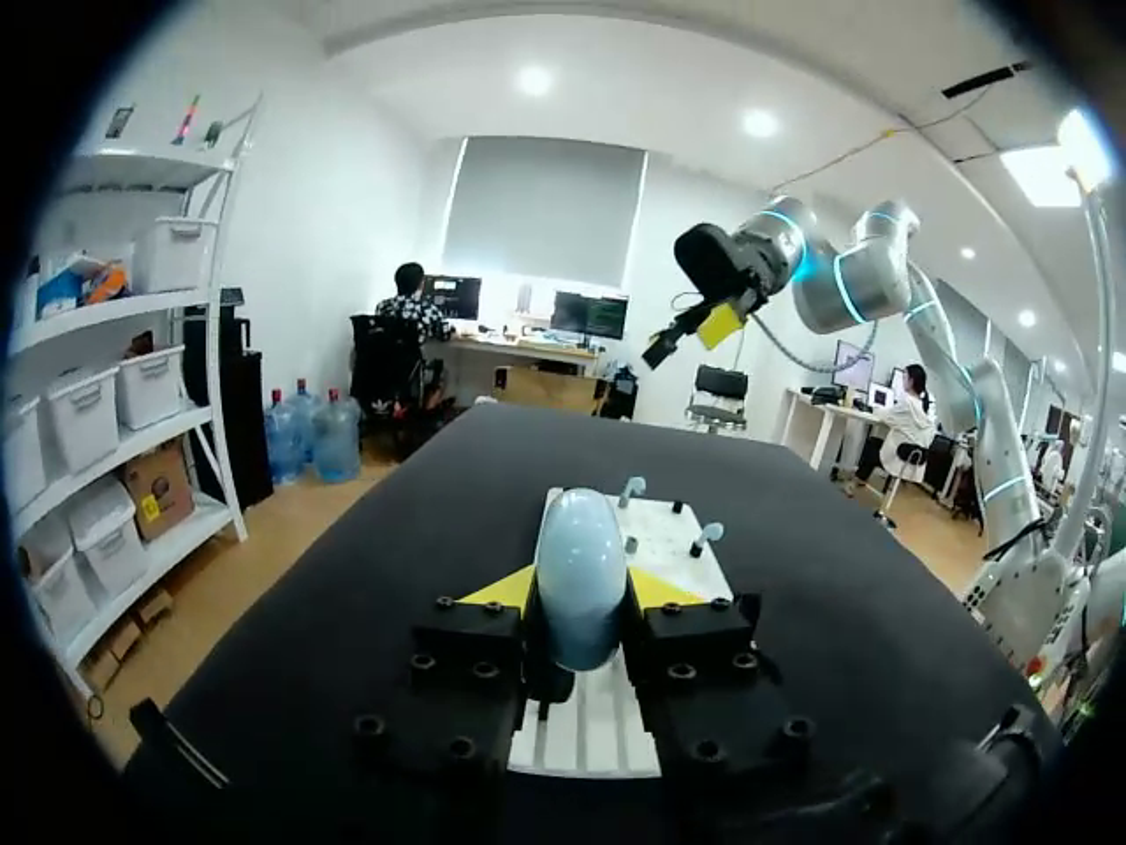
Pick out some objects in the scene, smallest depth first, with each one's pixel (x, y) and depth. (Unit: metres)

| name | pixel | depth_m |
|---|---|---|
| black office chair | [731, 388] | 2.057 |
| computer monitor | [878, 396] | 2.357 |
| computer monitor | [859, 375] | 2.359 |
| computer monitor | [456, 296] | 2.580 |
| gray window blind | [549, 208] | 2.588 |
| white desk | [815, 432] | 2.688 |

